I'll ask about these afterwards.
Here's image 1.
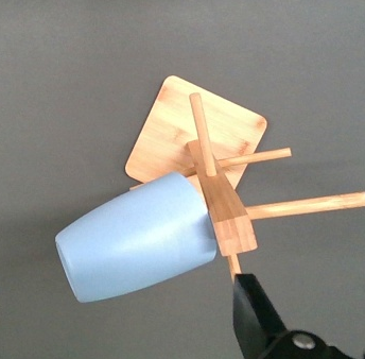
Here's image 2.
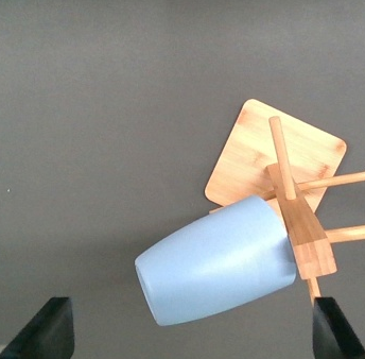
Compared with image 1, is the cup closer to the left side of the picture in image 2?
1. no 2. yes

1

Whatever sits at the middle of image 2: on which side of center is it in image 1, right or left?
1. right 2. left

2

